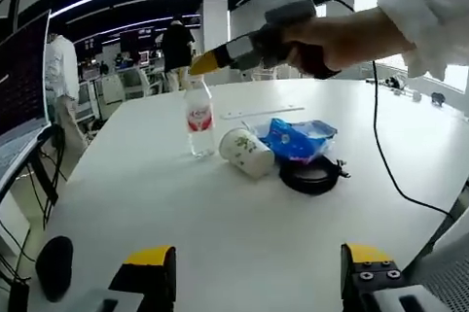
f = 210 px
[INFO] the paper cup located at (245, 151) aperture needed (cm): 6.1
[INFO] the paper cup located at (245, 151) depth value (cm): 33.6
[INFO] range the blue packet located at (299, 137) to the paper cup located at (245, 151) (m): 0.118
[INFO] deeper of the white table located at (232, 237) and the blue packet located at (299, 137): blue packet
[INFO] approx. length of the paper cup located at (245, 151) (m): 0.105
